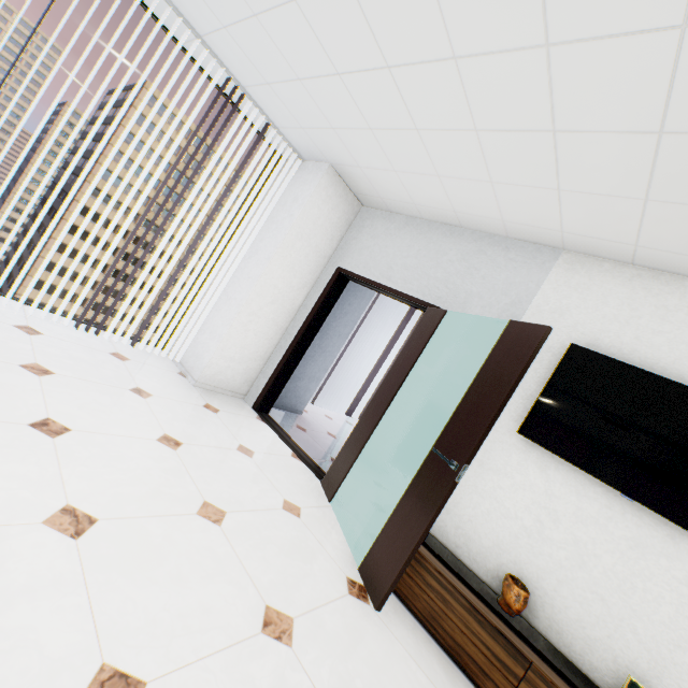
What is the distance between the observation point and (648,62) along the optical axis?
1461 millimetres

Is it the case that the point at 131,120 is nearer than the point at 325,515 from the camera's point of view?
No

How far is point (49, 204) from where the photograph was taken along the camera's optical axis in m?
63.4

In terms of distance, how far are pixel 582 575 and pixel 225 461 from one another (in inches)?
103

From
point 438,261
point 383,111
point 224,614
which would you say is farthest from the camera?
point 438,261

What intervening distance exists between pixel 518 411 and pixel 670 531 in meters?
1.07

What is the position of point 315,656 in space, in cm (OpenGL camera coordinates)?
(-13, -145, -160)

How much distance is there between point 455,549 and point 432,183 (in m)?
3.12

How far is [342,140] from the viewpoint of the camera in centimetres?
336

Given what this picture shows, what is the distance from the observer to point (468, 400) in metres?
2.37

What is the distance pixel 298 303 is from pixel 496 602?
355 cm

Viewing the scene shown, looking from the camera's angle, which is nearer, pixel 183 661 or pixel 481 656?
pixel 183 661

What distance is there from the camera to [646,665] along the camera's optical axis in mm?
1971

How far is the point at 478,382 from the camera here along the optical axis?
2.38 metres

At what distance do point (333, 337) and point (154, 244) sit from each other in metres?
70.2

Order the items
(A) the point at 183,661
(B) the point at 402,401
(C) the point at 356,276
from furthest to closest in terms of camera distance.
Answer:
1. (C) the point at 356,276
2. (B) the point at 402,401
3. (A) the point at 183,661

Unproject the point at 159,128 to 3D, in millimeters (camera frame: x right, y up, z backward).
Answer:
(-30548, 35714, -57000)

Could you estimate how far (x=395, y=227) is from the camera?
4.13 metres

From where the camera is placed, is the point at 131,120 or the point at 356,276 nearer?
the point at 356,276

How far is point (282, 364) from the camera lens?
436 cm

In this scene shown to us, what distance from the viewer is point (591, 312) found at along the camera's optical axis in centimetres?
271

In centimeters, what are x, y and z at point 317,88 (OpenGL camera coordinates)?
(-22, 212, -285)

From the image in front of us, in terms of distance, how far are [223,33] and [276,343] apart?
3.08 m
